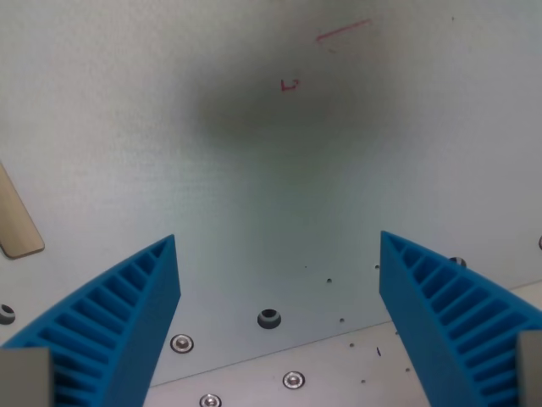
The depth of the surface at (257, 264) is 35cm.
Looking through the camera, the surface at (80, 27) is about 29cm away.
The z-distance from the camera to the surface at (380, 302) is 36cm.
The distance of the surface at (194, 296) from the surface at (441, 69) is about 22cm.
Along the optical axis, the surface at (194, 296) lies beyond the surface at (94, 38) by 6cm.
Seen from the camera, the surface at (441, 69) lies at a depth of 30cm.
